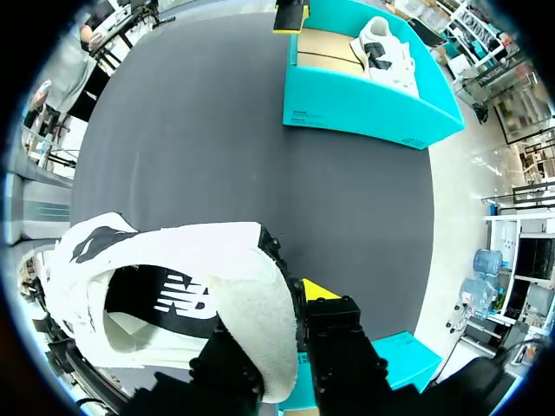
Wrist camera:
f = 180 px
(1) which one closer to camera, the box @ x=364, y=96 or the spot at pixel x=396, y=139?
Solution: The box @ x=364, y=96
